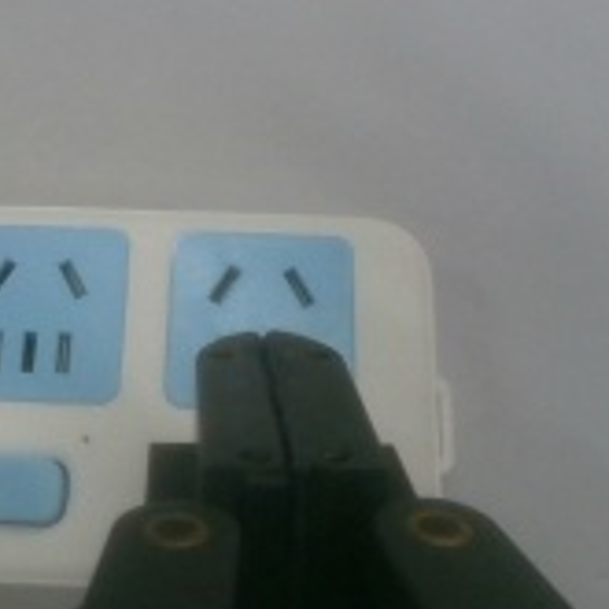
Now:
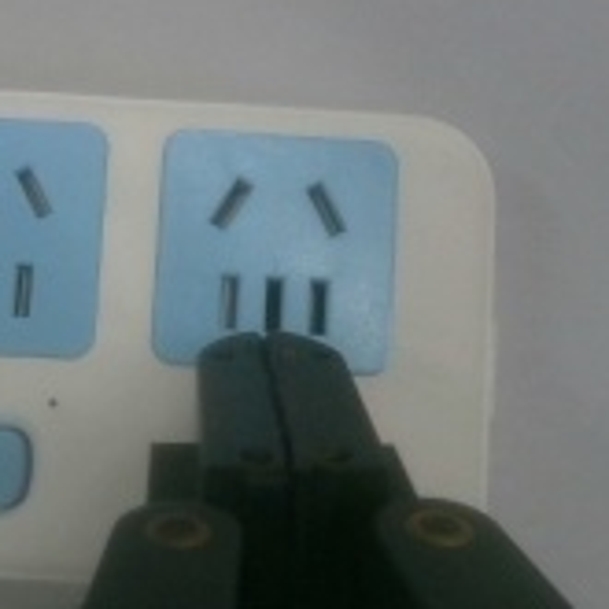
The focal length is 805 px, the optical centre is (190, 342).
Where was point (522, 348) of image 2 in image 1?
[476, 410]
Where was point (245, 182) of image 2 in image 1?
[235, 269]
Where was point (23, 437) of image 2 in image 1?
[62, 467]
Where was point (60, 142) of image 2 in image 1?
[93, 242]
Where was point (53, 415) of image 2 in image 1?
[86, 449]
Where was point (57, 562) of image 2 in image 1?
[88, 570]
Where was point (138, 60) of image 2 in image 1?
[152, 192]
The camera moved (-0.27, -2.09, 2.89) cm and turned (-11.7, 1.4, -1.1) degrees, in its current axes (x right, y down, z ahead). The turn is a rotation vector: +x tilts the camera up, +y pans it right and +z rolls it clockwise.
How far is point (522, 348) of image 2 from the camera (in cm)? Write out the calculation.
In image 1: (476, 410)
Lens distortion: small
Without the rotation = (476, 410) rotated by (11.7, -1.4, 1.1) degrees = (455, 250)
Shift in y = 250 − 348 = -98 px
Pixels from centre = 250 − 342 = -92 px
Depth = (focal length × move down − pixels from centre × move ahead) / shift = (805 × (-2.09) − (-92) × 2.89) / (-98) = (-1682.45 − (-265.88)) / (-98) = -1416.57 / (-98) = 14.5 cm
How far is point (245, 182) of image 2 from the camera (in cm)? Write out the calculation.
In image 1: (235, 269)
Lens distortion: small
Without the rotation = (235, 269) rotated by (11.7, -1.4, 1.1) degrees = (220, 99)
Shift in y = 99 − 182 = -83 px
Pixels from centre = 99 − 342 = -243 px
Depth = (focal length × move down − pixels from centre × move ahead) / shift = (805 × (-2.09) − (-243) × 2.89) / (-83) = (-1682.45 − (-702.27)) / (-83) = -980.18 / (-83) = 11.8 cm
